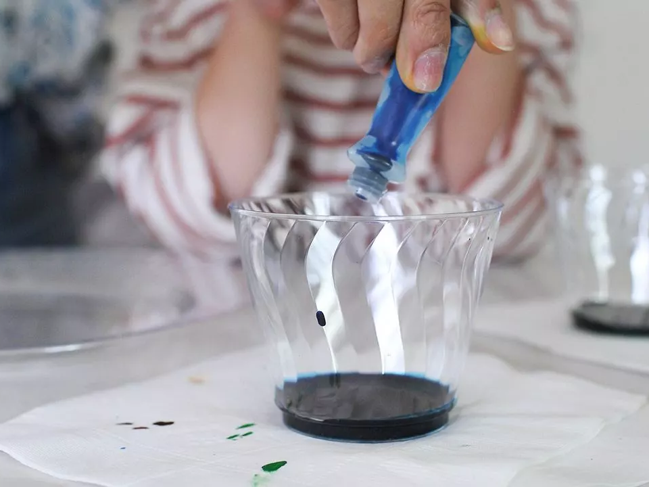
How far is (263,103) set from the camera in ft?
1.90

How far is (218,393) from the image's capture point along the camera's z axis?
26 centimetres

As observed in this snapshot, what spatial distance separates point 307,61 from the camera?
2.08ft

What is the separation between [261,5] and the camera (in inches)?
22.7

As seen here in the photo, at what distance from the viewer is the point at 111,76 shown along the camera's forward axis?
731 millimetres

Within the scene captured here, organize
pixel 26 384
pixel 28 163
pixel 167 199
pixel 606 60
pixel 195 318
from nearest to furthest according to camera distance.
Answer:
1. pixel 26 384
2. pixel 195 318
3. pixel 167 199
4. pixel 28 163
5. pixel 606 60

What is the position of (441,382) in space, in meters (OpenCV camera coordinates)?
(0.04, 0.04, 0.24)

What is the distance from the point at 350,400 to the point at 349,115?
0.44m

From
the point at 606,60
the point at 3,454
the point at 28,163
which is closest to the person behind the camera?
the point at 3,454

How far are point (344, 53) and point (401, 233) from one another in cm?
43

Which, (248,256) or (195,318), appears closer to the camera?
(248,256)

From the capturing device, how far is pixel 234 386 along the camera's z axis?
273 mm

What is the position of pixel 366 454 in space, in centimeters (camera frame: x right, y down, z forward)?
(1, 6, 21)

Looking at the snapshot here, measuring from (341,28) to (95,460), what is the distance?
17 cm

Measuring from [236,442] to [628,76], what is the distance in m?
0.88

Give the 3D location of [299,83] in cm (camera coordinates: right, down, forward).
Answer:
(-2, -13, 64)

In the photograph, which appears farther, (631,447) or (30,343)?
(30,343)

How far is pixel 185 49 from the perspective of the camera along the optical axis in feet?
2.20

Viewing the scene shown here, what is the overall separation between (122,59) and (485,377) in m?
0.56

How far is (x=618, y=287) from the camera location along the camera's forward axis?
1.35 ft

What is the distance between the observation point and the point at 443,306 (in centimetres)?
24

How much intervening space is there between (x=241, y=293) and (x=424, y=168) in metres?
0.20

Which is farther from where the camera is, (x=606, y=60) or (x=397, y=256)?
(x=606, y=60)
